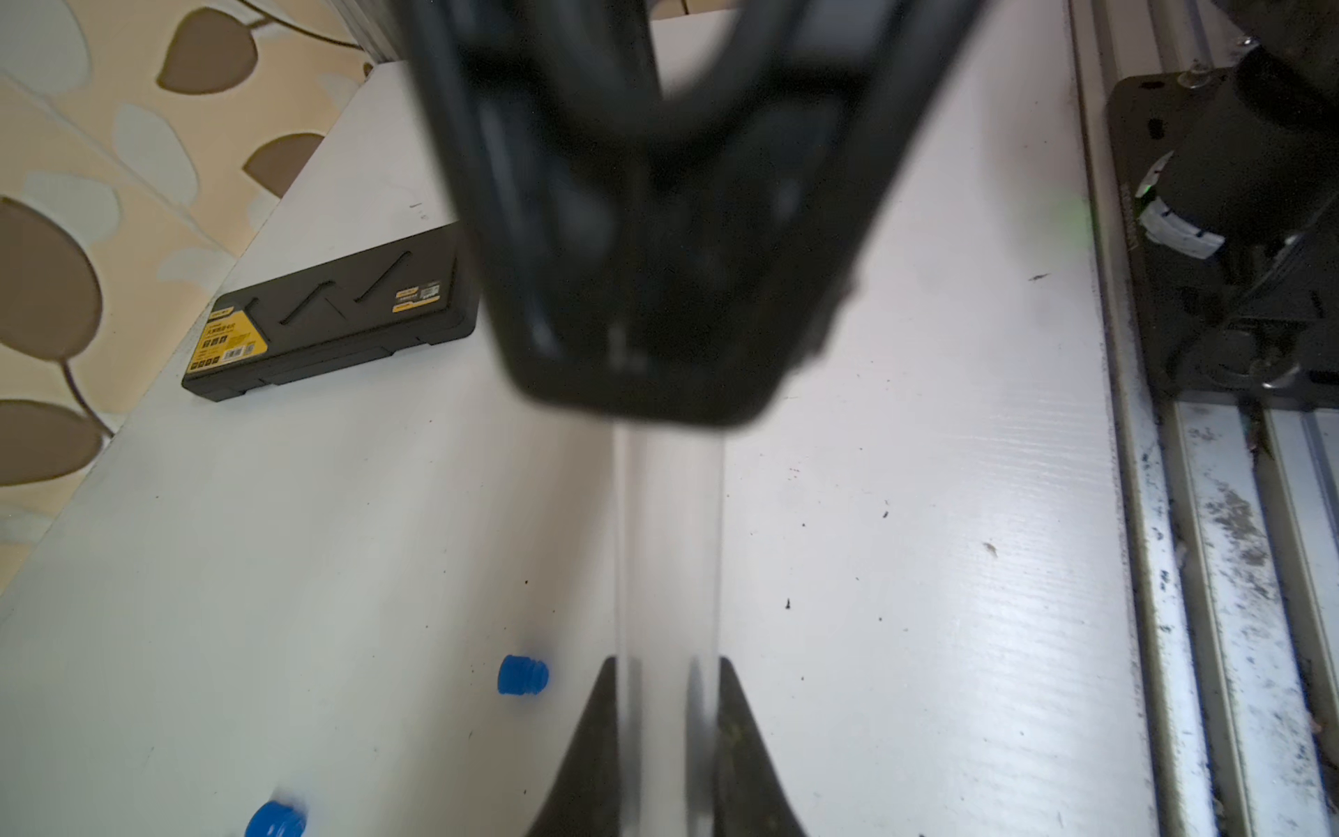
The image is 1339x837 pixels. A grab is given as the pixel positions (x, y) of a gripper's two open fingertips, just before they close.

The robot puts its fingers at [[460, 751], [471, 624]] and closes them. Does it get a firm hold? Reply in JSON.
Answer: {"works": false, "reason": "misses"}

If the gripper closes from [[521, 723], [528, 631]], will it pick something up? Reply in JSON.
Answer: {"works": true}

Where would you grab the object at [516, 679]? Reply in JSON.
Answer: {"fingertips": [[521, 721], [534, 633]]}

